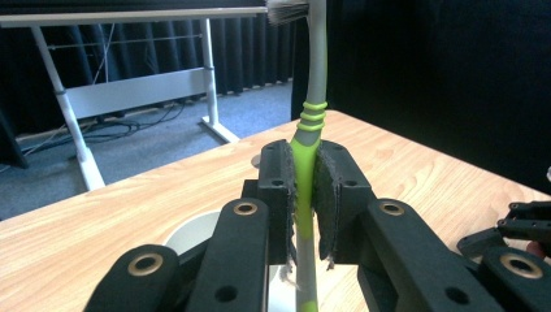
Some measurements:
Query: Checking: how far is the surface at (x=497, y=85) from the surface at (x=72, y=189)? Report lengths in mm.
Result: 1839 millimetres
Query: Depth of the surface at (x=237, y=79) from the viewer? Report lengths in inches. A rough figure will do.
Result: 94 inches
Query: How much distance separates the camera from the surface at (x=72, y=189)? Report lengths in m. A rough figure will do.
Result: 1.35 metres
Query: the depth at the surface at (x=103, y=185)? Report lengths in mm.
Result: 1300 millimetres
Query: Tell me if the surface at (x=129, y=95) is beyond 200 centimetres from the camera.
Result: no
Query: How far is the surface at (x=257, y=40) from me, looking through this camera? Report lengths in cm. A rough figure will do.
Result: 238 centimetres
